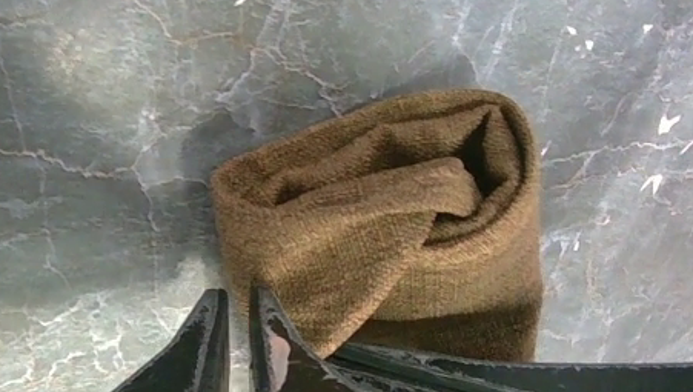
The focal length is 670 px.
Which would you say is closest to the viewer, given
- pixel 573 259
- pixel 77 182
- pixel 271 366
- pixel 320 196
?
pixel 271 366

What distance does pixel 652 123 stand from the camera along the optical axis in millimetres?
245

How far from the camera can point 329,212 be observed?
0.149 m

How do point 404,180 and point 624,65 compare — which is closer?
point 404,180

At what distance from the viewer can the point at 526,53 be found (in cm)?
19.0

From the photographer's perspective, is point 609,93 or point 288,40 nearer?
point 288,40

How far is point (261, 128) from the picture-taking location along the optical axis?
147 mm

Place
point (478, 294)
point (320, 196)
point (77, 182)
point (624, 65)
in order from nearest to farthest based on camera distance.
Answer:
point (77, 182)
point (320, 196)
point (478, 294)
point (624, 65)

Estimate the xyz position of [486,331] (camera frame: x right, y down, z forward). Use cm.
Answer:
(3.8, 3.8, 19.0)

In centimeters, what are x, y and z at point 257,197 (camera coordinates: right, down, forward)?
(-2.1, 0.0, 15.0)

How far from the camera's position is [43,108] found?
11.6 cm

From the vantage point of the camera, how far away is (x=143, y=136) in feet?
0.427

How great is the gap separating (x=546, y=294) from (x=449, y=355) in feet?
0.319

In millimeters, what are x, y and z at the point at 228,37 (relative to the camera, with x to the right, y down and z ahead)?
(-24, -32, 133)

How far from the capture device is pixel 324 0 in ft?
0.471

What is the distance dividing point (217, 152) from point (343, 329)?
0.165 ft

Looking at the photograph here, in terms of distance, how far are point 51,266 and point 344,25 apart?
82 mm

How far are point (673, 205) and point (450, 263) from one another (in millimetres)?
153

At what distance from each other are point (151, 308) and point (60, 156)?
0.146ft

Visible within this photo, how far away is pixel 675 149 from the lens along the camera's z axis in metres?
0.263

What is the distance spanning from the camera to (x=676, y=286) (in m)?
0.321

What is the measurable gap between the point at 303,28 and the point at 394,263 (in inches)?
2.22

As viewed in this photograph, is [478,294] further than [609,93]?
No
